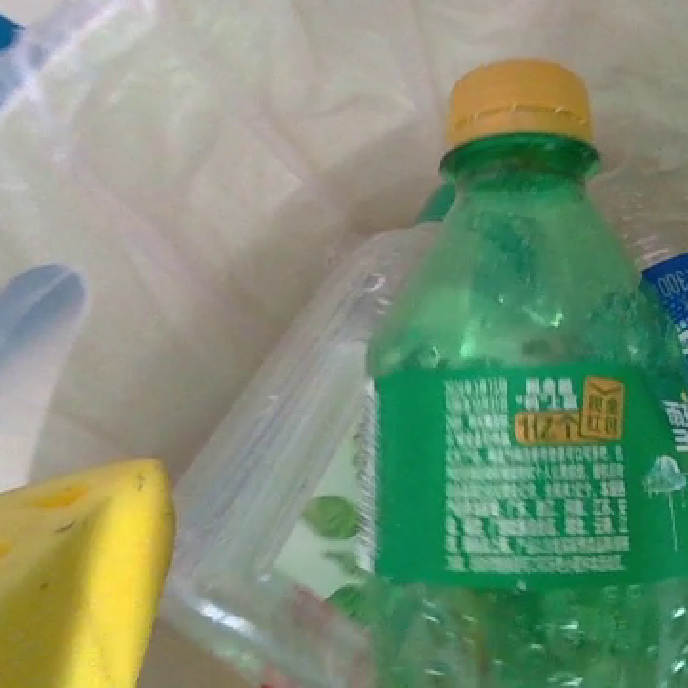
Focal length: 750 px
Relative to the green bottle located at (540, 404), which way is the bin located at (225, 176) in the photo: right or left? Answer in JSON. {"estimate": "left"}
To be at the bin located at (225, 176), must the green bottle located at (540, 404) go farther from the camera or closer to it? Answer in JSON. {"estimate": "farther"}
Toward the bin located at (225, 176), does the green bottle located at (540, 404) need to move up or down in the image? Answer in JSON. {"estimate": "up"}
